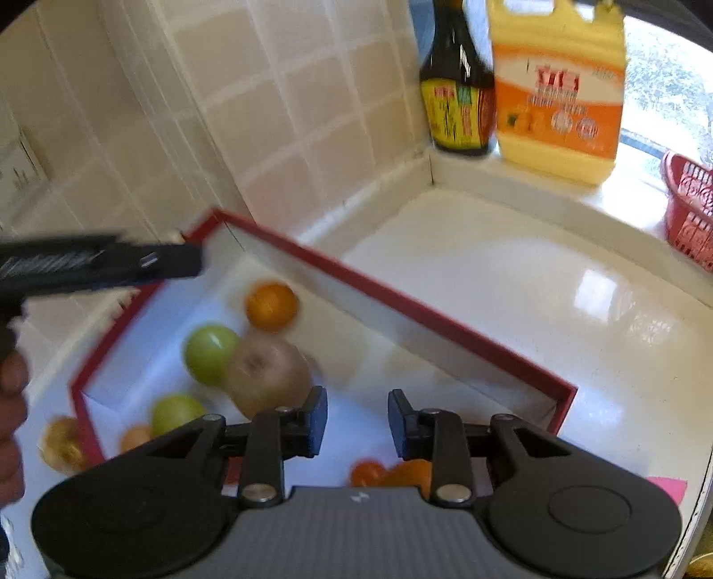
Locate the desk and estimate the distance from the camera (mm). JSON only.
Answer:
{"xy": [513, 285], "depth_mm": 266}

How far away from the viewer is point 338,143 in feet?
0.925

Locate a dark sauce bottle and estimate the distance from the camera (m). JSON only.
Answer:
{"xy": [459, 89], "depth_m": 0.284}

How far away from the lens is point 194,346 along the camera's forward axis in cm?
19.6

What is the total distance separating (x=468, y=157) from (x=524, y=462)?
368 millimetres

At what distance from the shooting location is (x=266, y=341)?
16.8 centimetres

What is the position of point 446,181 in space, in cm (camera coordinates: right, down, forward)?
(10.7, -16.3, 37.8)

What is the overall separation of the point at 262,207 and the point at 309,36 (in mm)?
157

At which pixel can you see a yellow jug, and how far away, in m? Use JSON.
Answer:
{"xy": [557, 98], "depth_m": 0.233}

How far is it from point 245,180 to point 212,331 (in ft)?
0.407

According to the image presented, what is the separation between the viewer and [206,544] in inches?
1.58

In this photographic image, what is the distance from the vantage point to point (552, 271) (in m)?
0.264

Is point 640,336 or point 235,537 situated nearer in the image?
point 235,537

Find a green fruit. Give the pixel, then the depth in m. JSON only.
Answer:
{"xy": [210, 354], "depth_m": 0.194}

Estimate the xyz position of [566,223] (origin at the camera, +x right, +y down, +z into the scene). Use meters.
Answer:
(0.218, -0.096, 0.294)

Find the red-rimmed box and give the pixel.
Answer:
(401, 303)

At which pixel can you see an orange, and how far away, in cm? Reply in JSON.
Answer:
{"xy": [271, 306], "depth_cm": 22.9}

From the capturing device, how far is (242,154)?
22.6 centimetres

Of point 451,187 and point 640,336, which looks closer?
point 640,336

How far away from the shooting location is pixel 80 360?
304 mm

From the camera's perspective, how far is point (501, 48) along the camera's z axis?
22.7 centimetres

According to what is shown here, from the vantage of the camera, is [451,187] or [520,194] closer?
[520,194]

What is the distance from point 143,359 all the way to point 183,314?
2.12 inches
